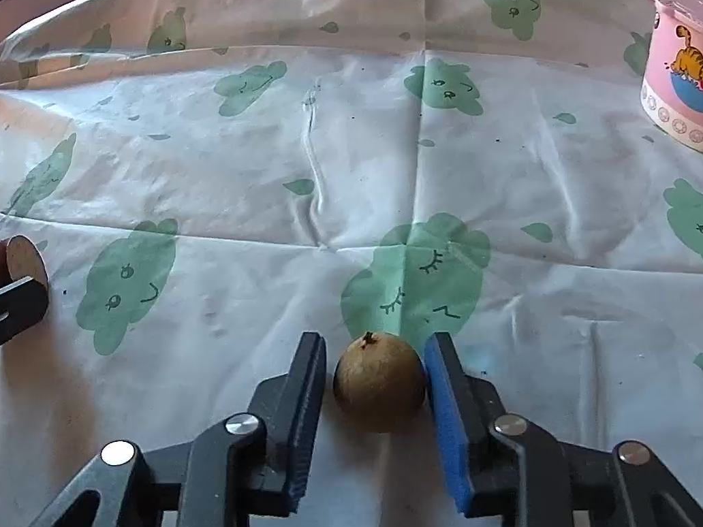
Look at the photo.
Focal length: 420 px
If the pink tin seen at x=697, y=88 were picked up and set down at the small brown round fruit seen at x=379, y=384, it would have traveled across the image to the left.
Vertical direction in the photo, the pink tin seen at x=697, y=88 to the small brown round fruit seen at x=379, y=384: down.
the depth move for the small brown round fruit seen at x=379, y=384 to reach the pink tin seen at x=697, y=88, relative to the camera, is farther
